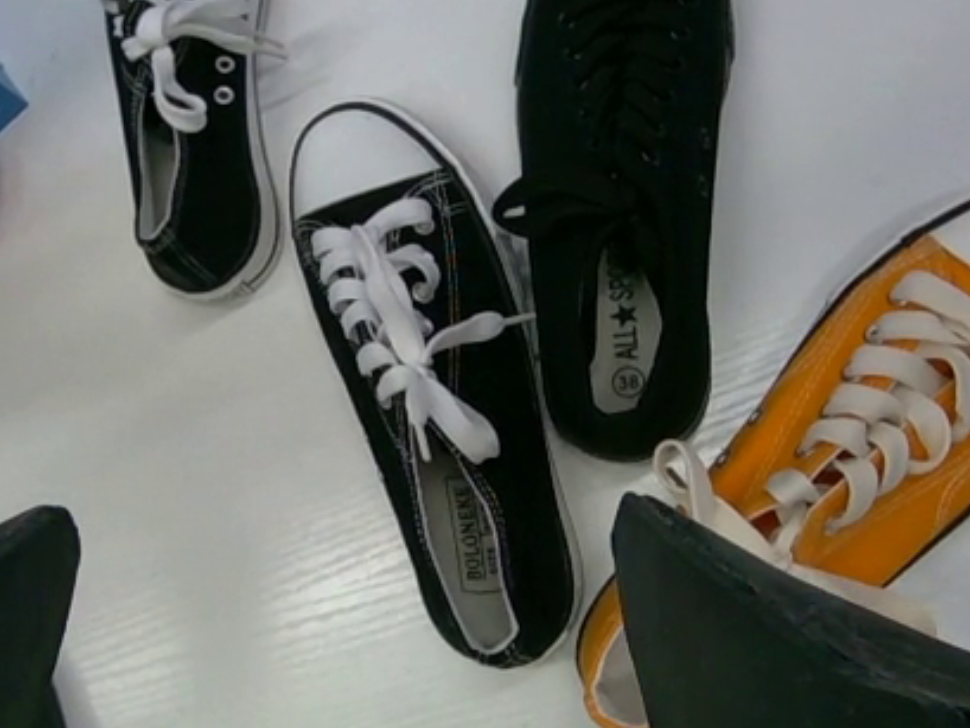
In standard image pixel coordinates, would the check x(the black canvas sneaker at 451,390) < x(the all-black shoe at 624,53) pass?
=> yes
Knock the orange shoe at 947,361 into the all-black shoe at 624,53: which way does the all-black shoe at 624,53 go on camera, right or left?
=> left
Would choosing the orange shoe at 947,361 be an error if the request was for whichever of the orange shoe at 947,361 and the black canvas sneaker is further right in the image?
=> no
